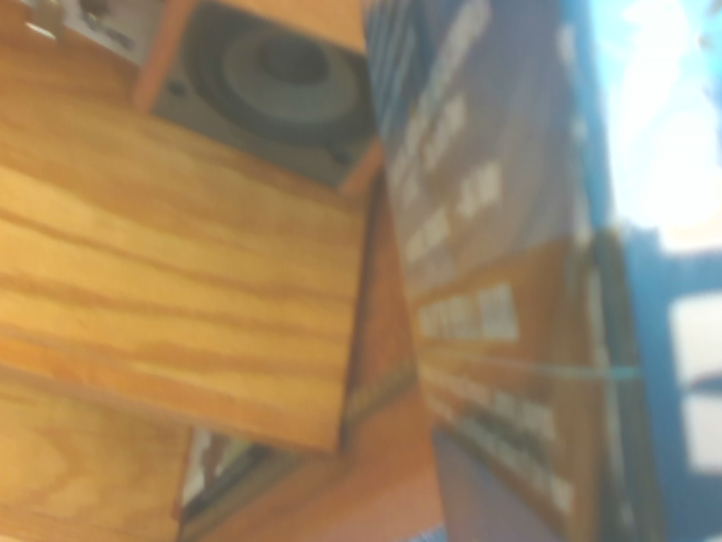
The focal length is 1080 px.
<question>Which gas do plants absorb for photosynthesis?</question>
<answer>Plants absorb carbon dioxide for photosynthesis.</answer>
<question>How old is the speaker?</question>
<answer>I can't tell the speaker's age from the photo.</answer>
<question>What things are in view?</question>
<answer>A speaker, wooden surfaces, and a blurry blue and orange printed package or cover are in view.</answer>
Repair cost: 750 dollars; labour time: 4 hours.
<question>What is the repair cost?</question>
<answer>The repair cost is 750 dollars.</answer>
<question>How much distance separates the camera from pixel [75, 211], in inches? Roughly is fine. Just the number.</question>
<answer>23</answer>
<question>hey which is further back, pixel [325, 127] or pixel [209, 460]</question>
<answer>pixel [209, 460]</answer>
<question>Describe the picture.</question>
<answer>A blurry, tilted view shows a round speaker cone in a wood-edged cabinet near wooden boards, with a printed blue and orange object close to the camera on the right.</answer>
